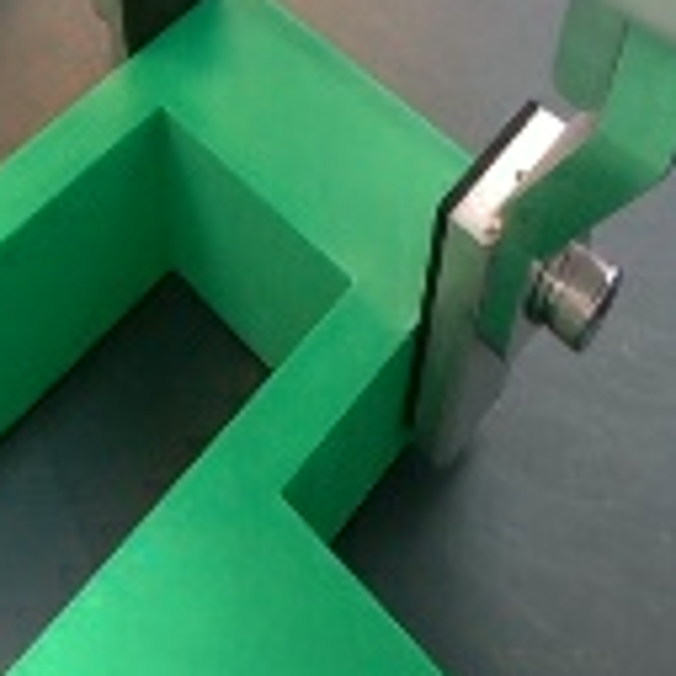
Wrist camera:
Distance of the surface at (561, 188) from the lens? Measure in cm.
Estimated at 10.7 cm.

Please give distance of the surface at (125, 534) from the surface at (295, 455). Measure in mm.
They're about 35 mm apart.

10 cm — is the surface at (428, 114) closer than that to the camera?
Nope

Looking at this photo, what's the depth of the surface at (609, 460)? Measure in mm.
Somewhere near 149 mm.

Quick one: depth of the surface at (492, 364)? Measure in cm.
13.2 cm.

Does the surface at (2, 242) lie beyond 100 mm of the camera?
Yep

